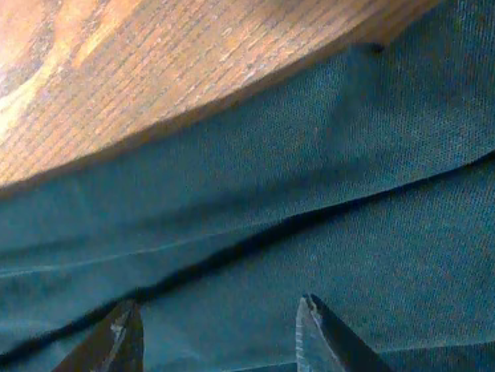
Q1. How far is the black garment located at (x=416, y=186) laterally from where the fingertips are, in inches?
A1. Right by 3.0 inches

